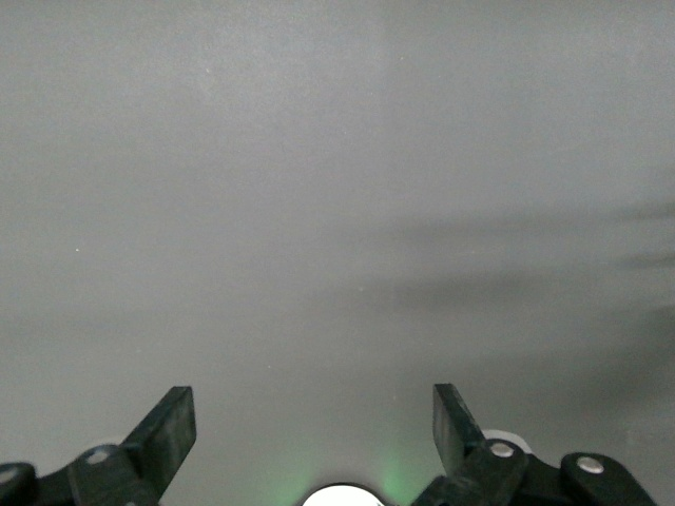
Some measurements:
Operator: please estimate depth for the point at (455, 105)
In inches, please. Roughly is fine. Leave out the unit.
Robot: 19
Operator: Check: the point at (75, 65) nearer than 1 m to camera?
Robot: Yes.
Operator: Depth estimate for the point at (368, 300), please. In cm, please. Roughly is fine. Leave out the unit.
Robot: 57
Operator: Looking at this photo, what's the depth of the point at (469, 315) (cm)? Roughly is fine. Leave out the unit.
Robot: 57
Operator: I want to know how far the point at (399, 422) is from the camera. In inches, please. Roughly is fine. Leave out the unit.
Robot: 25
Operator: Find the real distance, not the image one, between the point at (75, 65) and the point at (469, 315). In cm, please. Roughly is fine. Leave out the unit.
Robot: 59
